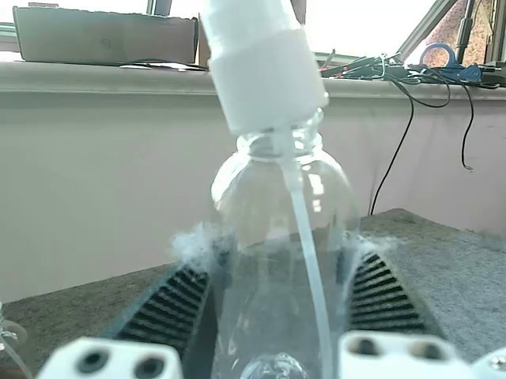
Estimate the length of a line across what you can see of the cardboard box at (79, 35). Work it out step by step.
True span ~ 17.4 cm
Edges: (17, 33), (196, 40)
Span in the image = sqrt((196 - 17)**2 + (40 - 33)**2) = 179 px
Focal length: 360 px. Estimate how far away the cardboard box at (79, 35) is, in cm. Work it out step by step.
Depth = focal length * true span / span in the image = 360 * 17.4 / 179 = 35.0 cm
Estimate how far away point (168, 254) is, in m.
0.499
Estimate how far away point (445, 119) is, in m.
0.720
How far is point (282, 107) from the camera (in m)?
0.095
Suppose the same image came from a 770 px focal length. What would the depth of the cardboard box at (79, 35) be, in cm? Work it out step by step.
Depth = focal length * true span / span in the image = 770 * 17.4 / 179 = 74.8 cm
